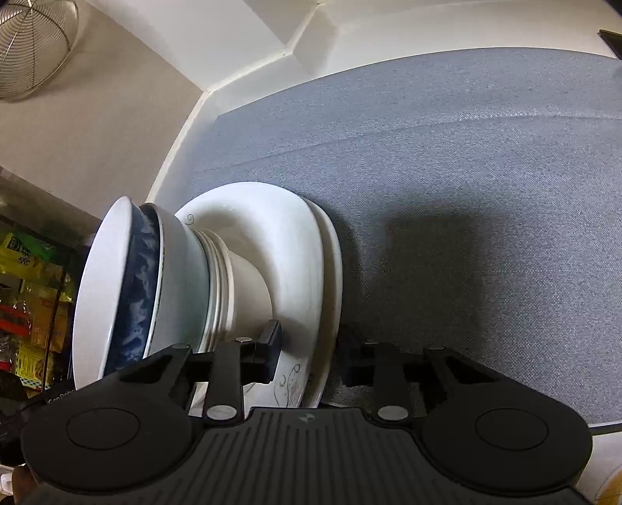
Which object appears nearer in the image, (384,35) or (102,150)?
(102,150)

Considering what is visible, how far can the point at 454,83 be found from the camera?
184mm

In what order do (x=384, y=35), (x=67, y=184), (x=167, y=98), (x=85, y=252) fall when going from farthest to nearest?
1. (x=85, y=252)
2. (x=167, y=98)
3. (x=384, y=35)
4. (x=67, y=184)

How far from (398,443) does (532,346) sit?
116 millimetres

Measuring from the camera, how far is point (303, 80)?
28.9cm

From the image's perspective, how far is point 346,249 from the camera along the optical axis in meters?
0.193

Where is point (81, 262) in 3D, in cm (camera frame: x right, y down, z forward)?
(-44.3, 0.4, 44.1)

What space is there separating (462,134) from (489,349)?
0.469 feet

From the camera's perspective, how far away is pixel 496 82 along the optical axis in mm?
163

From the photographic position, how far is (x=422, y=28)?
9.31 inches

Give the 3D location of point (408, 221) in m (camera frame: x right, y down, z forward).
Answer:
(0.064, -0.025, 0.175)

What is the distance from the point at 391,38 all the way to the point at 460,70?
12.7cm

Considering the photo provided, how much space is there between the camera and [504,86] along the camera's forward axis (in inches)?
6.24

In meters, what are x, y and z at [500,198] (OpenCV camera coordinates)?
(0.116, -0.038, 0.145)

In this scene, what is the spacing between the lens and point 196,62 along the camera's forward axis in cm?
28.6

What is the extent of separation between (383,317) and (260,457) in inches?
5.14

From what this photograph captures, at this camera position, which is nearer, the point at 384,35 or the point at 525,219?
the point at 525,219

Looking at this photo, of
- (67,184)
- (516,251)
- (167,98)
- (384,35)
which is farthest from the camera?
(167,98)

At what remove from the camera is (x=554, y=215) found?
0.401 feet

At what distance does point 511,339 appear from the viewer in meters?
0.120

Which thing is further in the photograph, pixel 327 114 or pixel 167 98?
pixel 167 98

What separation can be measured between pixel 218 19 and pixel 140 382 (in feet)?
1.103

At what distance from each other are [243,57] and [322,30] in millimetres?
115
